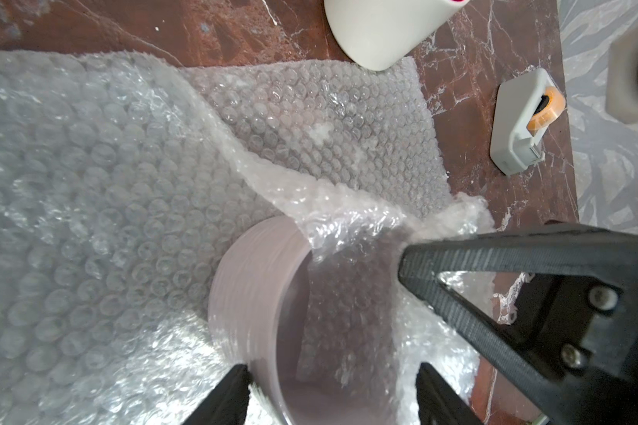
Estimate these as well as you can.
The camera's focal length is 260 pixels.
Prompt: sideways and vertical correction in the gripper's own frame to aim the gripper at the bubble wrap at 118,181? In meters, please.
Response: left by 0.112 m and up by 0.047 m

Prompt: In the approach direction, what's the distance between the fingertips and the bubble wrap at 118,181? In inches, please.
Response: 2.7 in

